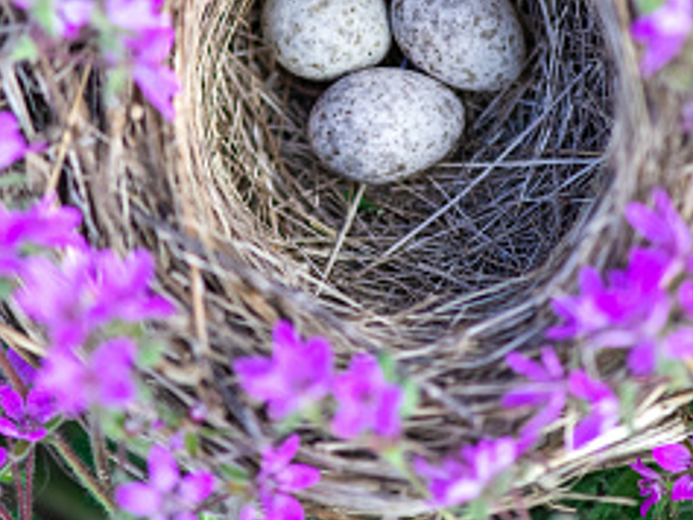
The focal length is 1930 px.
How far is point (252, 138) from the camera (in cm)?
28.1
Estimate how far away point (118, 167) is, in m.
0.238
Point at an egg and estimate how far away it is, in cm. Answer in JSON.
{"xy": [384, 124], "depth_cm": 27.2}
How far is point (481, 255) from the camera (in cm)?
27.6
